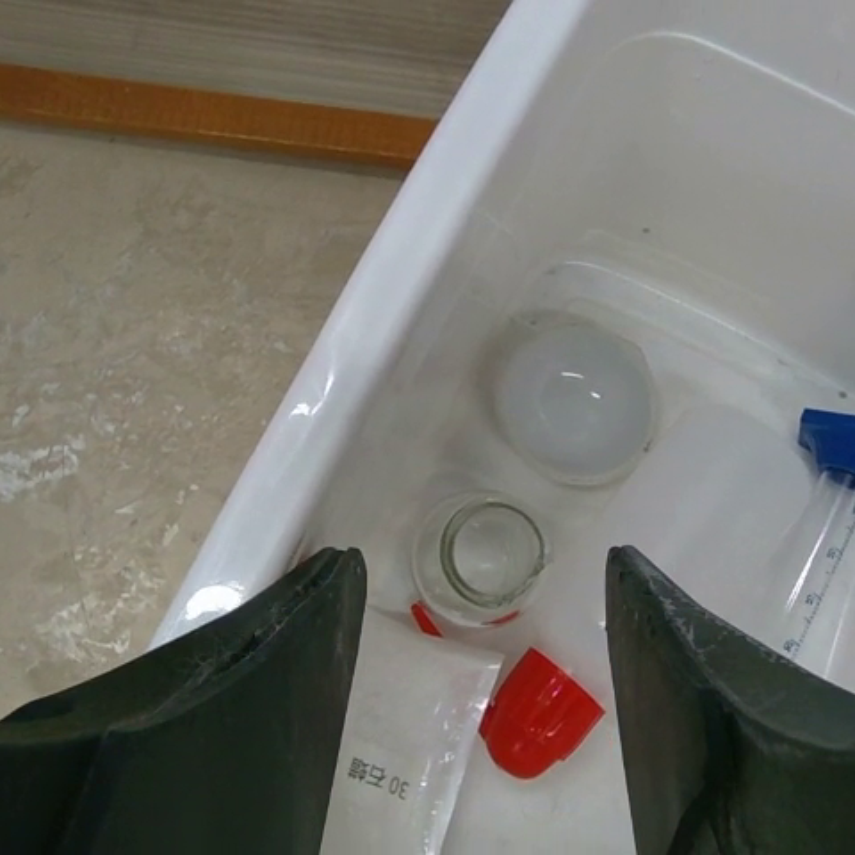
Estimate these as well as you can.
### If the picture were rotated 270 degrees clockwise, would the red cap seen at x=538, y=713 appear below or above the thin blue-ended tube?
Below.

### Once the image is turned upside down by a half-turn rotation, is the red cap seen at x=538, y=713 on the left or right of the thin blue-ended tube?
Right.

